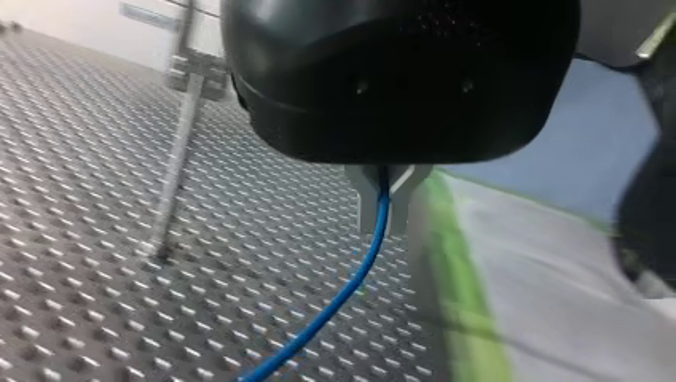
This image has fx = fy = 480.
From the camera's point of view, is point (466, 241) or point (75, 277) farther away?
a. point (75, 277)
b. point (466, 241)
b
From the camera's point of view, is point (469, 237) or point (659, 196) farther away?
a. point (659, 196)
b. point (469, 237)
a
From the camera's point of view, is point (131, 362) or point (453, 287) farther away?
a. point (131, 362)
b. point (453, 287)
b
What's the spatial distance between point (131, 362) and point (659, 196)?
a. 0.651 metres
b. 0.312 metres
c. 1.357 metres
a
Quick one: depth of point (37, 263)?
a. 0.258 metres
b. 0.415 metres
a
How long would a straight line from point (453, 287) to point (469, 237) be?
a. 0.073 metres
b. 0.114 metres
b
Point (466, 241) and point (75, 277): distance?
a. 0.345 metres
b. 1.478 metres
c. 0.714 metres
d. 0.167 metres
a
